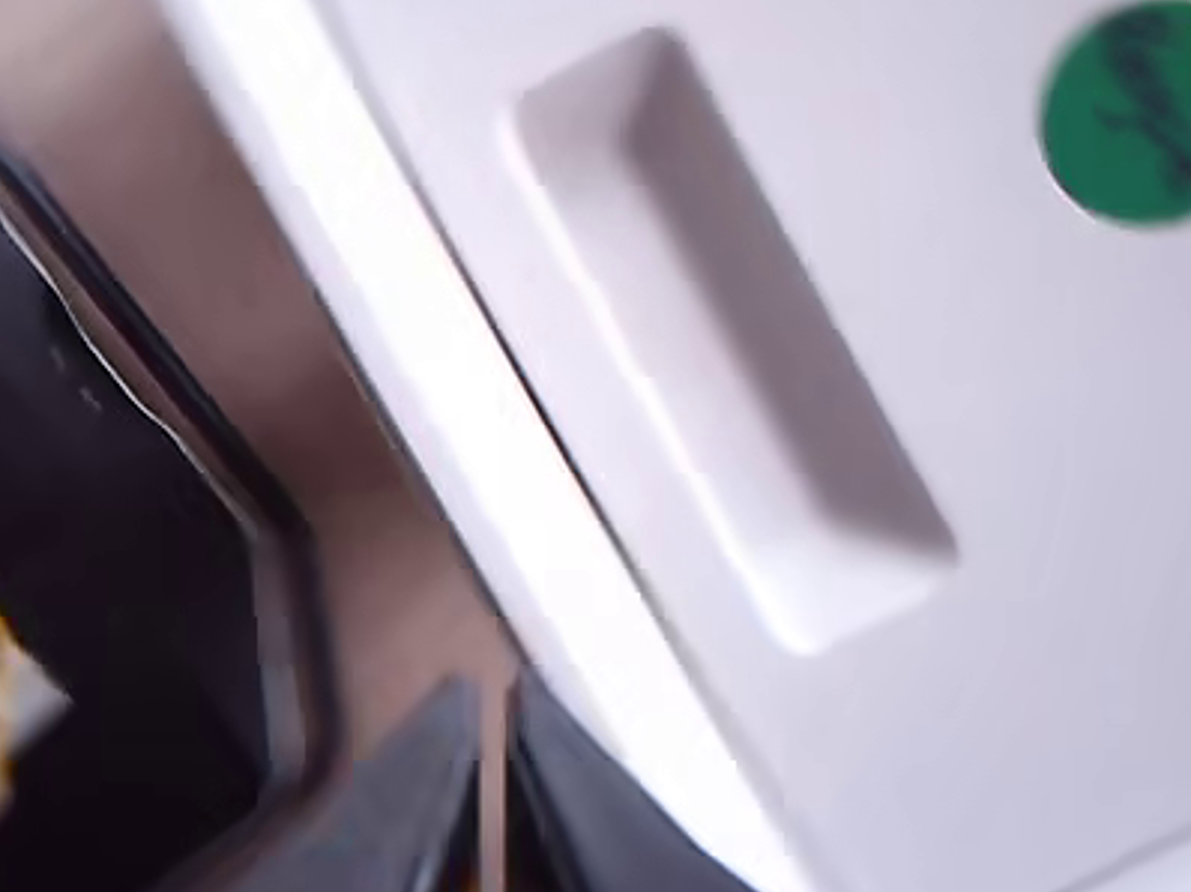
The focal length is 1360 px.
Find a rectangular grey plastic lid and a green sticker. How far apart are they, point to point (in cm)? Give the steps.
Rectangular grey plastic lid: at (938, 513), depth ≈ 21.8 cm
Green sticker: at (1156, 112), depth ≈ 21.2 cm
Offset across the image ≈ 7.0 cm
Depth offset = 21.8 - 21.2 = 0.6 cm
Distance = √(offset across the image² + depth offset²) = √(7.0² + 0.6²) = 7.0 cm
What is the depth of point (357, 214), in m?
0.20
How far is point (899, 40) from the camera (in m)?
0.21
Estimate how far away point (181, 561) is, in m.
0.24
